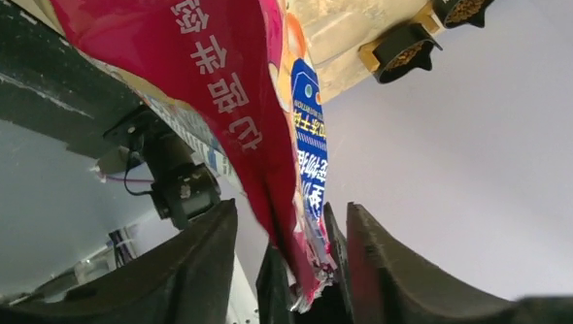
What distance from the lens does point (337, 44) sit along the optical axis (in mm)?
680

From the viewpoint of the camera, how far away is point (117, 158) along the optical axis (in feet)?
2.07

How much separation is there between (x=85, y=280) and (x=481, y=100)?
3.158ft

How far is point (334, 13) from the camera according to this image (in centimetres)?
59.2

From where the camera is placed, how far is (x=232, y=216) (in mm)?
136

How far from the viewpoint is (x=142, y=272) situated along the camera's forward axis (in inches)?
3.45

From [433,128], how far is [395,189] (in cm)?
15.3

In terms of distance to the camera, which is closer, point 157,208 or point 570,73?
point 157,208

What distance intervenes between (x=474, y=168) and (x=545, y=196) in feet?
0.47

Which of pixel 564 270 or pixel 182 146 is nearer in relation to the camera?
pixel 182 146

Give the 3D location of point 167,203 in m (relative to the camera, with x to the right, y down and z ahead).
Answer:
(-0.161, 0.055, 0.584)

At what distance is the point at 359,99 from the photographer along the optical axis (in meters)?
0.90

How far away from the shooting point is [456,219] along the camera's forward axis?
81.6 cm

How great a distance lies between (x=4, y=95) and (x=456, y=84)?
0.79 m

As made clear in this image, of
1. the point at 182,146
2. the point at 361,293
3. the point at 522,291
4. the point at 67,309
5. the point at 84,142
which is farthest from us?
the point at 522,291

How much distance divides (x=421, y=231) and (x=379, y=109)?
0.27 m

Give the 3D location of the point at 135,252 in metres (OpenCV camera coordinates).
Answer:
(-0.321, 0.192, 0.922)

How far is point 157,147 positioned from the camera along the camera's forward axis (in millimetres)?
615

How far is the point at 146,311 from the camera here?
2.86 inches

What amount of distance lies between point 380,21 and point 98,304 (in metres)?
0.70

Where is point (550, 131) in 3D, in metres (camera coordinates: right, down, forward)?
(0.540, -0.062, 0.813)

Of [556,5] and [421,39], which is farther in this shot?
[556,5]

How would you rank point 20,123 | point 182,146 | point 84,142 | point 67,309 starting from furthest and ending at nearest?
point 182,146 → point 84,142 → point 20,123 → point 67,309
